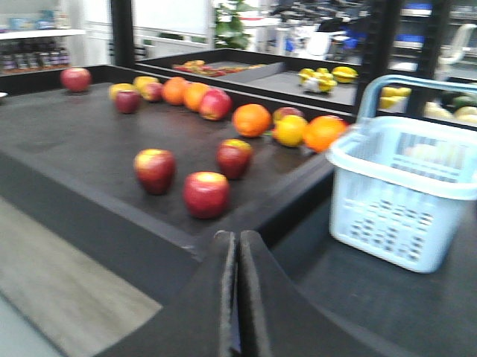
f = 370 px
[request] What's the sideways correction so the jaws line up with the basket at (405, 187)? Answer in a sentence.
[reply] The horizontal offset in the image from the tool tip to the basket at (405, 187) is 22.4 cm to the right.
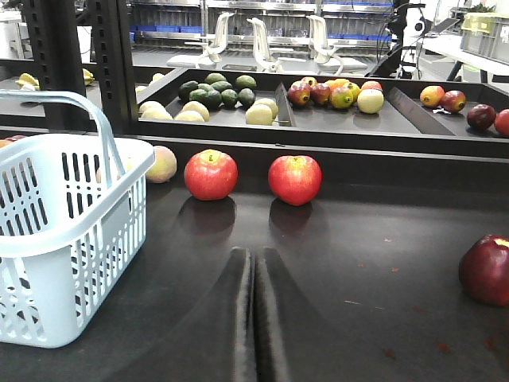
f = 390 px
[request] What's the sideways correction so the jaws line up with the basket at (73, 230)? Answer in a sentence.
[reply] The horizontal offset in the image from the tool tip to the basket at (73, 230) is 15.9 cm to the left.
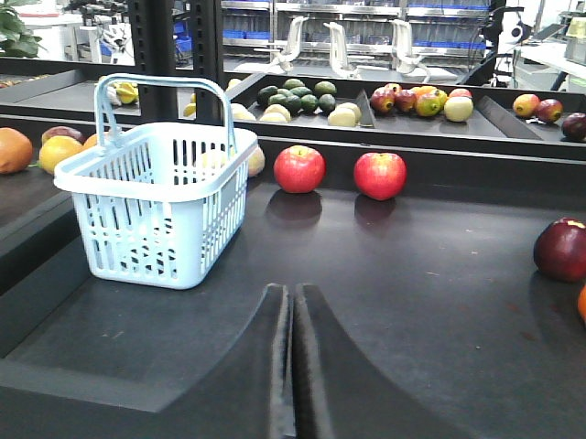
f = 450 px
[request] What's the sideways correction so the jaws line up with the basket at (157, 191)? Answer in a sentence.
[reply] The horizontal offset in the image from the tool tip to the basket at (157, 191) is 13.9 cm to the left.
